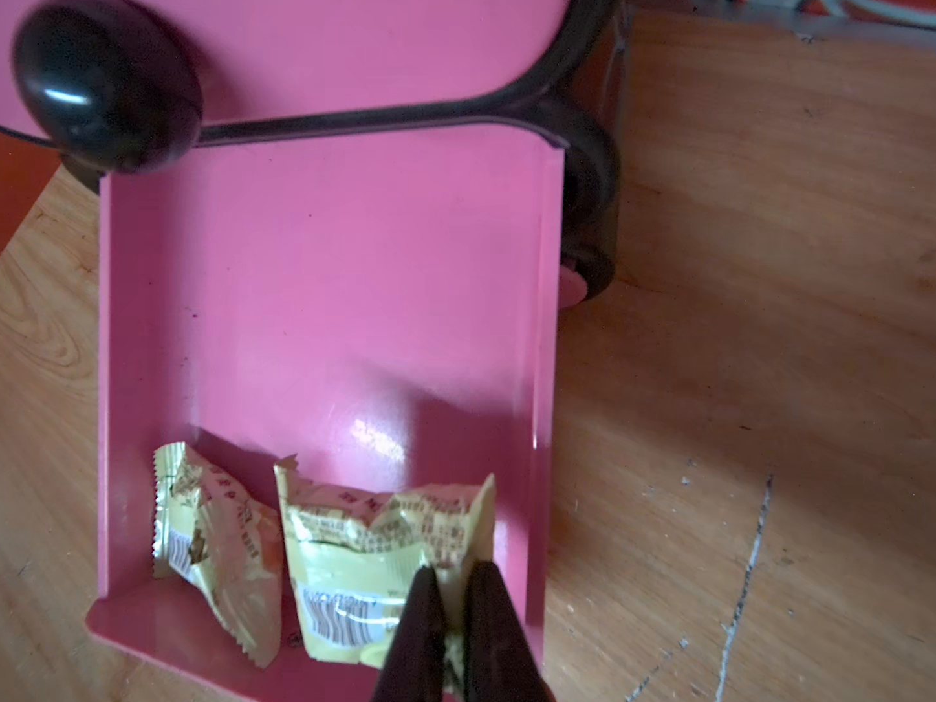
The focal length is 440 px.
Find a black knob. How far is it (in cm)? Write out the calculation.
Position in the image: (105, 78)
Endpoints: (41, 127), (172, 37)
Size in the image = sqrt((172 - 41)^2 + (127 - 37)^2) = 159 px
Actual size: about 3.0 cm
Depth = focal length * actual size / size in the image = 440 * 3.0 / 159 = 8.3 cm
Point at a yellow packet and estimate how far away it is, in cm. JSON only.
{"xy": [217, 531], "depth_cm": 14.5}
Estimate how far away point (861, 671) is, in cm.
14.2
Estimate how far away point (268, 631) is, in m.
0.147
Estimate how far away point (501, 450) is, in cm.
13.8
